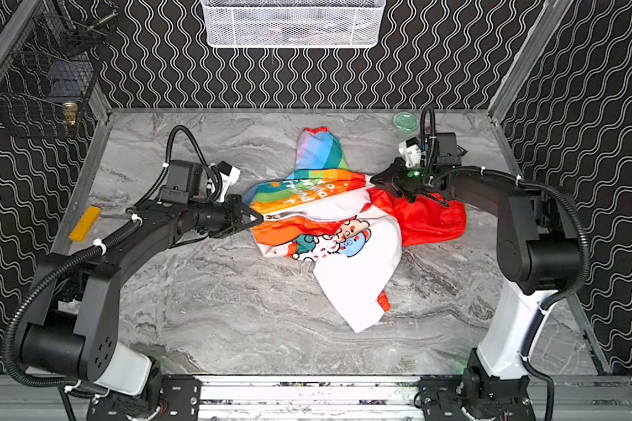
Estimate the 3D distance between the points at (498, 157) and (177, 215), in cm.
89.6
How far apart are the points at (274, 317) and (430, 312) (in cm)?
32.6
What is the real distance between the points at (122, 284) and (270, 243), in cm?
37.0
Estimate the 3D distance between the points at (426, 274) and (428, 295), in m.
0.05
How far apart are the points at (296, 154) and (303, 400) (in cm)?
57.1
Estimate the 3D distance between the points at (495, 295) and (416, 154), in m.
0.34
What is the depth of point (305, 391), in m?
0.77
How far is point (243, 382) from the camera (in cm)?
78.7
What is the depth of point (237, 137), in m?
1.17
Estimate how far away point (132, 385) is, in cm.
63.3
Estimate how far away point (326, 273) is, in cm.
89.1
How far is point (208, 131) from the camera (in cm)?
117.6
